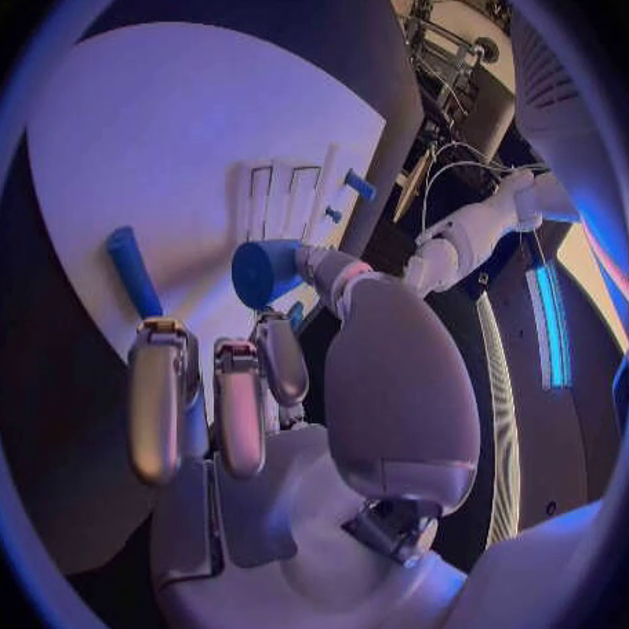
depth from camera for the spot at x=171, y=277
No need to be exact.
~10 cm
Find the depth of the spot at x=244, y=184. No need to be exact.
~11 cm
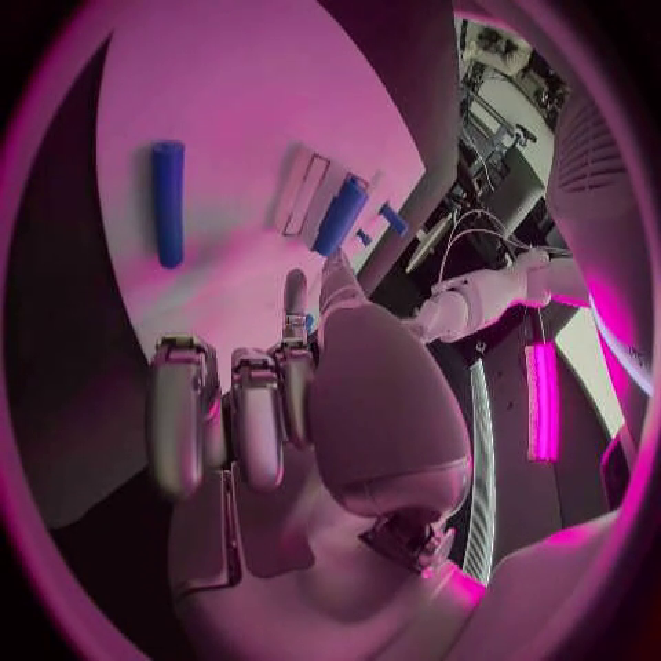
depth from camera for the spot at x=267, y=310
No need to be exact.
~23 cm
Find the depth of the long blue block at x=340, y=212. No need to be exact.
~14 cm
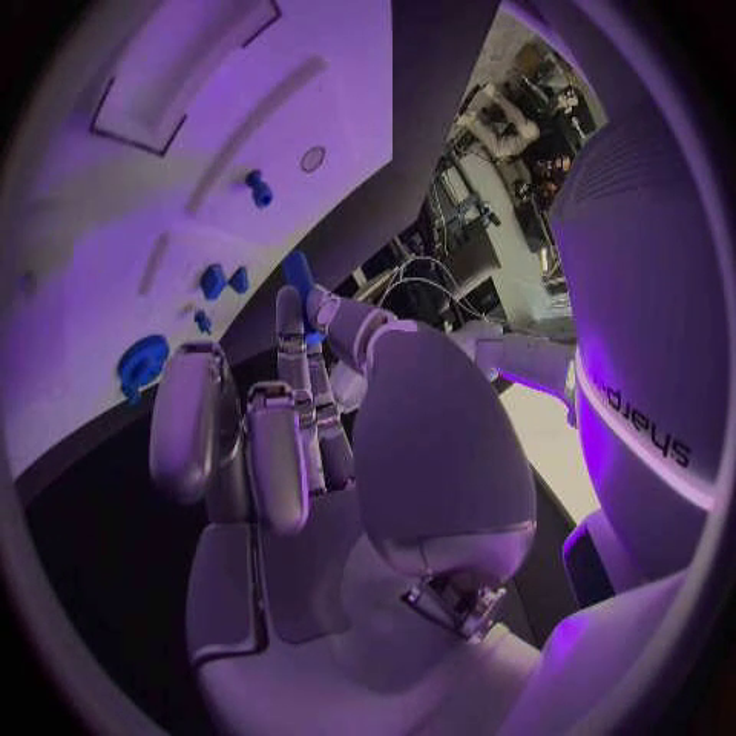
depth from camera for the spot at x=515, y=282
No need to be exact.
~238 cm
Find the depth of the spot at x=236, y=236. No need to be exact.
~15 cm
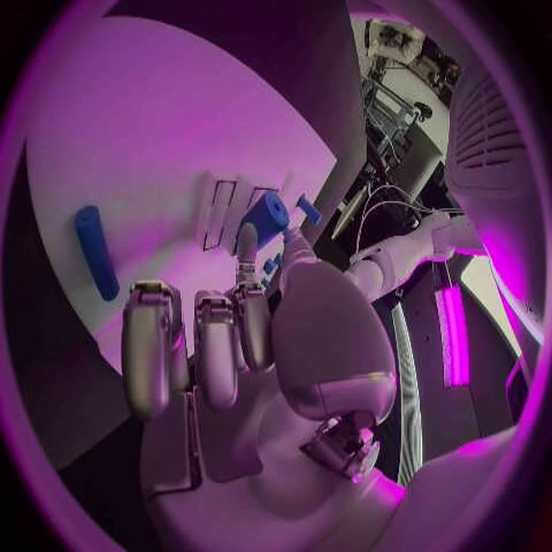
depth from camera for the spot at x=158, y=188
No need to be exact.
~8 cm
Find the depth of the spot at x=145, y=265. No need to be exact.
~10 cm
